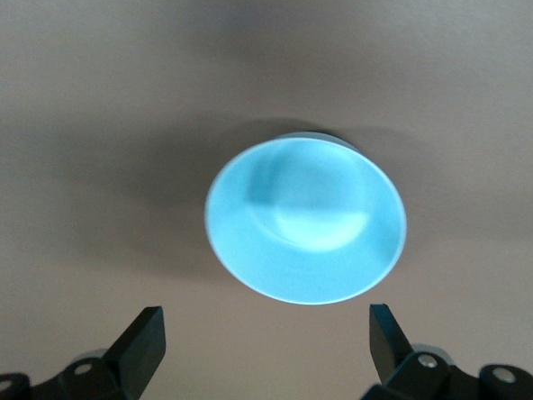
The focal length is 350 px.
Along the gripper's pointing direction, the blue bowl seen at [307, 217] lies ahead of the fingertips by 9.4 cm.
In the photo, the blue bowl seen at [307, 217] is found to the right of the gripper.
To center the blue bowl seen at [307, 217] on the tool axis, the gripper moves 2.4 cm to the right and 2.6 cm up.
